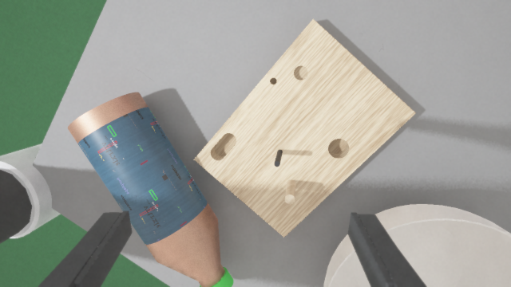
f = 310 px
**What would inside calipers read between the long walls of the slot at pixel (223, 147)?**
approximately 0.5 inches

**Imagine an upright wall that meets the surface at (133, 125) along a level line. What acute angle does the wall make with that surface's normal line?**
approximately 55 deg

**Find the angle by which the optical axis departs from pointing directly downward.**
approximately 16 deg

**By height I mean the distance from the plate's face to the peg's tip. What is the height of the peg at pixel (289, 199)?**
approximately 1.4 inches

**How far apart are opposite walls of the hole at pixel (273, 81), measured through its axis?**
approximately 0.2 inches

